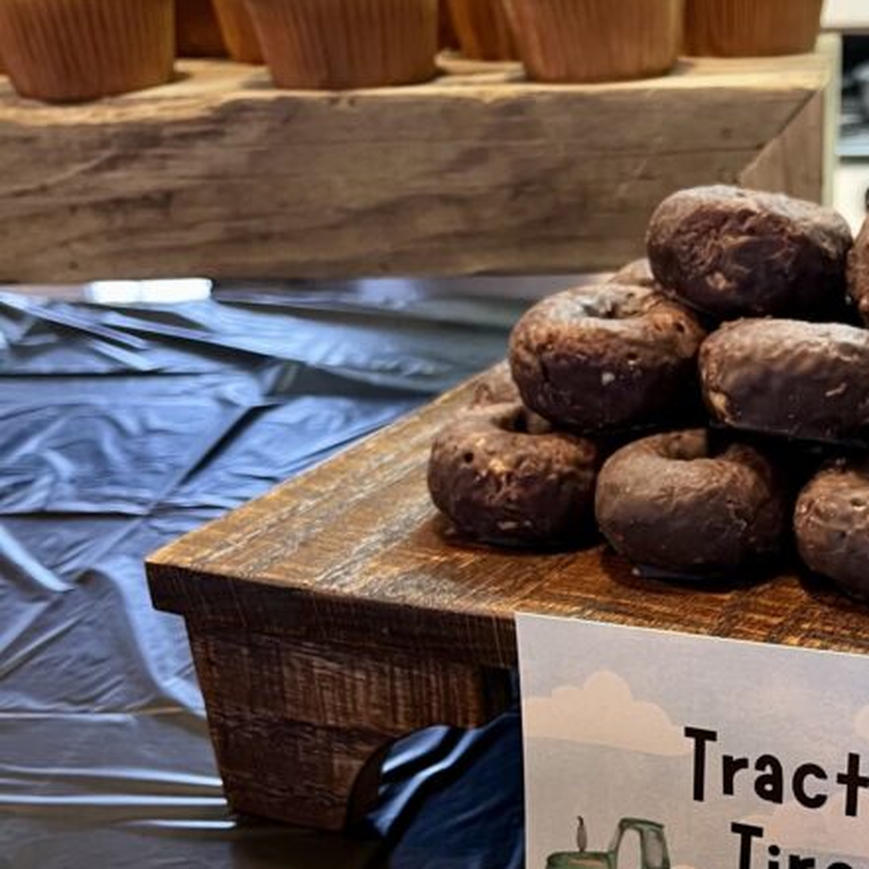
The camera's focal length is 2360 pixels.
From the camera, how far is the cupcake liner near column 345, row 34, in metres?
~0.878 meters
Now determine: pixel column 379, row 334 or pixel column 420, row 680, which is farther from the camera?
Pixel column 379, row 334
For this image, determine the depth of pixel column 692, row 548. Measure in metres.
~0.601 meters
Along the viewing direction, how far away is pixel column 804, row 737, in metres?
~0.566 meters
